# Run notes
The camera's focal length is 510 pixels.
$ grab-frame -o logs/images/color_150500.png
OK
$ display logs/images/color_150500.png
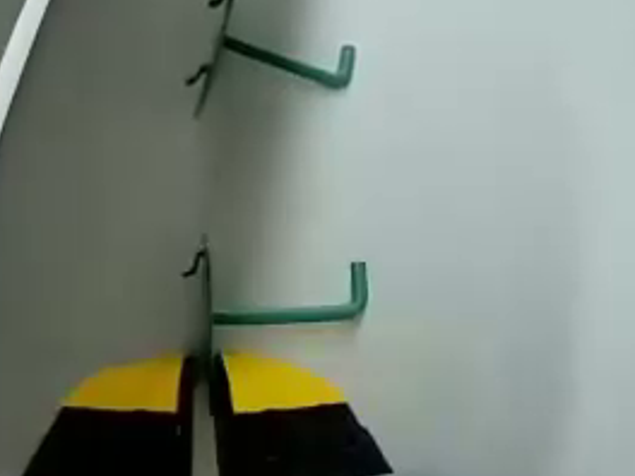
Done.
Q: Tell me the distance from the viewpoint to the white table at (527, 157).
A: 0.151 metres
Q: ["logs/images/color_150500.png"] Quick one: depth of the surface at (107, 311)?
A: 0.129 metres
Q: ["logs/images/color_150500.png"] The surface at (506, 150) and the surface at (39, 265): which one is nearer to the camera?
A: the surface at (39, 265)
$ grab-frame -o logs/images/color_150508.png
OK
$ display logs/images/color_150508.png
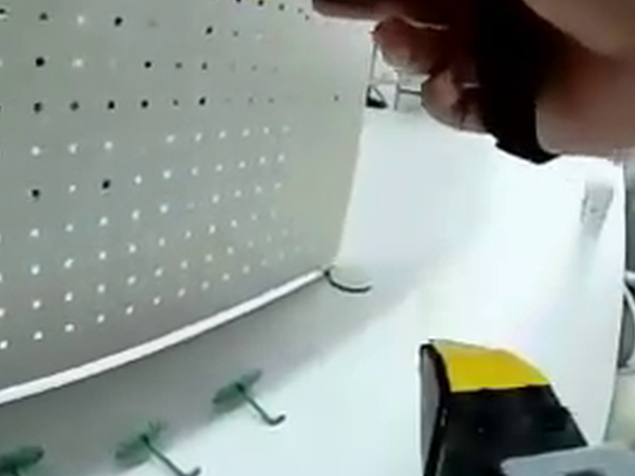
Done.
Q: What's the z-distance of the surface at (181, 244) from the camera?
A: 0.382 metres
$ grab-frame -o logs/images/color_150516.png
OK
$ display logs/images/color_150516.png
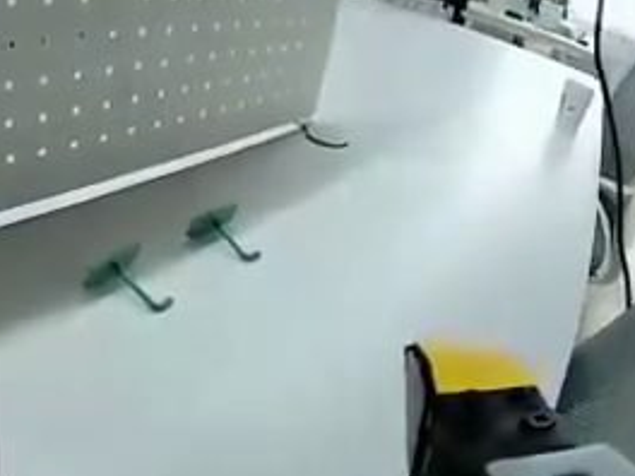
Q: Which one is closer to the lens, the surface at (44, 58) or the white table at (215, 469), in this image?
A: the white table at (215, 469)
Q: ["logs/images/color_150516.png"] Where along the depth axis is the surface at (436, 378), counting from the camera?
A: 0.106 metres
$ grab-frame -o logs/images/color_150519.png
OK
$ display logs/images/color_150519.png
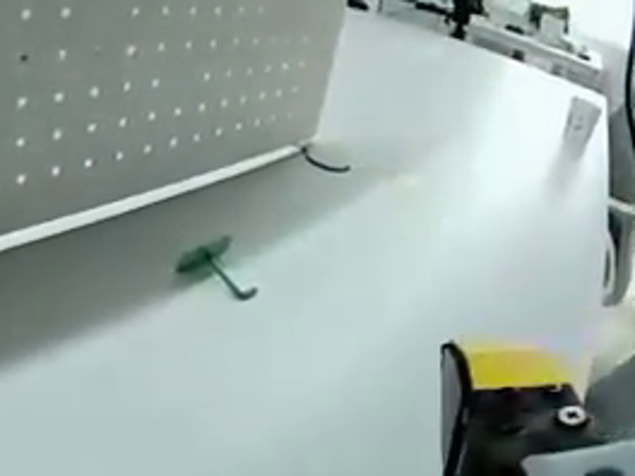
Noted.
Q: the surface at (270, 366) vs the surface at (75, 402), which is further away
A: the surface at (270, 366)
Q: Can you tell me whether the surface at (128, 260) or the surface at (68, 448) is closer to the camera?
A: the surface at (68, 448)
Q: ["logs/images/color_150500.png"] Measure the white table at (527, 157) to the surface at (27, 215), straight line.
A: 0.153 metres
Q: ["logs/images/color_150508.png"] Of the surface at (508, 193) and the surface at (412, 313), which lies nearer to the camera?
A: the surface at (412, 313)
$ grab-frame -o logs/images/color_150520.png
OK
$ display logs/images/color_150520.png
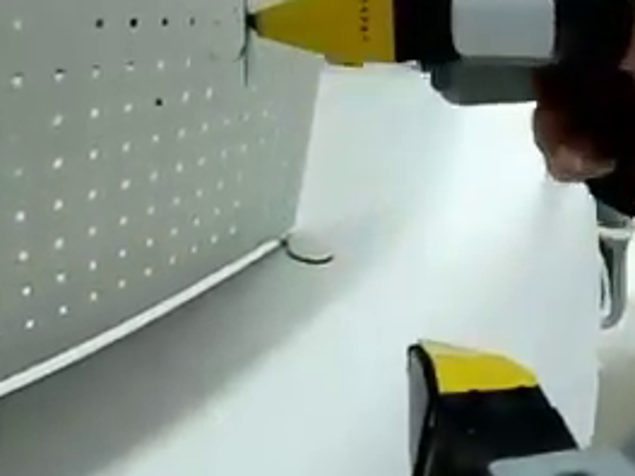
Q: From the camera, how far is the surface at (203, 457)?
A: 0.287 metres
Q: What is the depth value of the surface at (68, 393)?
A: 0.300 metres
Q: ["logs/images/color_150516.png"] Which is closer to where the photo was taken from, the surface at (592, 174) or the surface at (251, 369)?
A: the surface at (251, 369)
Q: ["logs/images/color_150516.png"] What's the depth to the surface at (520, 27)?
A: 3.296 metres
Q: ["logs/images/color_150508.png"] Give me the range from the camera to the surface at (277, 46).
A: 0.393 metres
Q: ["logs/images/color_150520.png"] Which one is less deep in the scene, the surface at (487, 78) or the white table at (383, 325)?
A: the surface at (487, 78)
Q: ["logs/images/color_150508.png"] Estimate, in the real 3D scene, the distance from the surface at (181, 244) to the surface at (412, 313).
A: 0.270 metres
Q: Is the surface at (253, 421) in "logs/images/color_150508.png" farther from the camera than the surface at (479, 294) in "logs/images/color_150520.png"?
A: no
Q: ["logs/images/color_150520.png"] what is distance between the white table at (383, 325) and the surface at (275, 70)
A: 0.240 metres
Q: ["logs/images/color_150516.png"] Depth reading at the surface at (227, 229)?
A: 0.366 metres
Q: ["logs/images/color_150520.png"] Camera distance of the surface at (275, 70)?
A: 0.411 metres
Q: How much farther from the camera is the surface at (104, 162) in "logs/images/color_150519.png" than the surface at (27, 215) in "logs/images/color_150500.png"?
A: 0.195 metres
